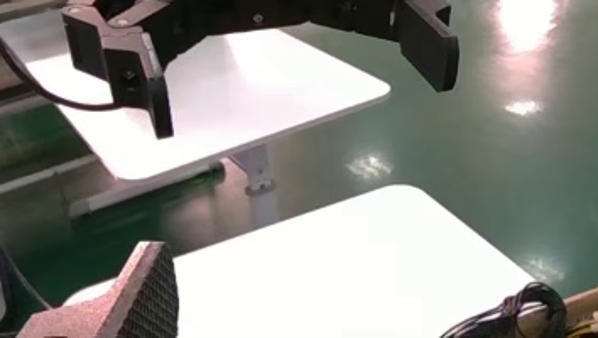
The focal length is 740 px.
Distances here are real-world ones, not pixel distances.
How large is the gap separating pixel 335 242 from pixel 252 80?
670 mm

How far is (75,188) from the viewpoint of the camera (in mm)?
2471

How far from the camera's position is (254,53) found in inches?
70.04

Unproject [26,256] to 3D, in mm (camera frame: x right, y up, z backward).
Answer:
(-777, -254, -2170)

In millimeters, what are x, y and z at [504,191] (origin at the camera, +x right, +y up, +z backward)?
(637, -71, -2234)

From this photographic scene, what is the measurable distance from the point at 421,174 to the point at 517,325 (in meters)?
1.89

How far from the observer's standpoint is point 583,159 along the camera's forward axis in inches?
92.80

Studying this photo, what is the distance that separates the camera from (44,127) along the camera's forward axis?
284.8 cm

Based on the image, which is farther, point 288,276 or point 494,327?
point 288,276

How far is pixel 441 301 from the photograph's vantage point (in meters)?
0.92

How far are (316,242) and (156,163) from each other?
40.7cm

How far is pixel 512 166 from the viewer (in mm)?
2368

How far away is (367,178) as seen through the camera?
2.38m

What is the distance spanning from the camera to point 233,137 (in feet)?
4.60

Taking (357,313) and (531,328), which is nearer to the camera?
(531,328)

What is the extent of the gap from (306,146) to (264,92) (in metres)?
1.04

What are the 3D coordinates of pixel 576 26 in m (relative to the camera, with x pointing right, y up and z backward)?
(1.323, 0.676, -3.449)

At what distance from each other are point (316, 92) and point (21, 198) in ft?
4.35

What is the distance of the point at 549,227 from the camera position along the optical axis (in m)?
2.04

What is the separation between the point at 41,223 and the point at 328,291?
5.185 feet
